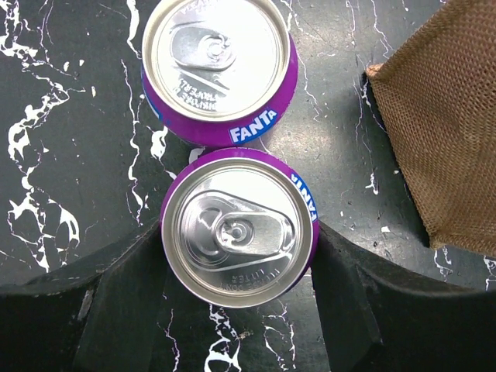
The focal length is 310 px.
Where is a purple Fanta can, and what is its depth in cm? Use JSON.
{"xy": [240, 224], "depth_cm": 10.5}
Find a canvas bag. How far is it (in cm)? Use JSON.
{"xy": [435, 89], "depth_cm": 16.6}
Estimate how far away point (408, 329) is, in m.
0.061
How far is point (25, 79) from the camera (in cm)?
22.6
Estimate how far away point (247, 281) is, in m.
0.107
